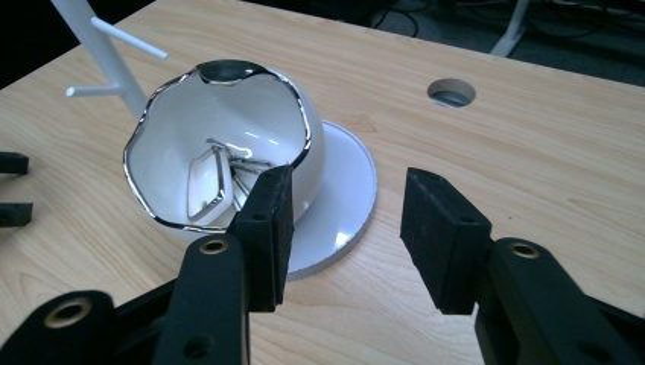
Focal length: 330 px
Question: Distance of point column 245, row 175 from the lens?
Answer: I'd say 27.1 centimetres.

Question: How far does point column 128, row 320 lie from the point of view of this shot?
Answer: Close to 6.4 centimetres.

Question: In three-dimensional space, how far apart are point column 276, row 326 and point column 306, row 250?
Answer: Roughly 5.6 centimetres in a straight line.

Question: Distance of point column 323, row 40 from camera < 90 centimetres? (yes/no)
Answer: Yes.

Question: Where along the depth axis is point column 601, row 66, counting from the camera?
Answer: It's about 135.9 centimetres away.

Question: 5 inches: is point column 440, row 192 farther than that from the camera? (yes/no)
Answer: No.

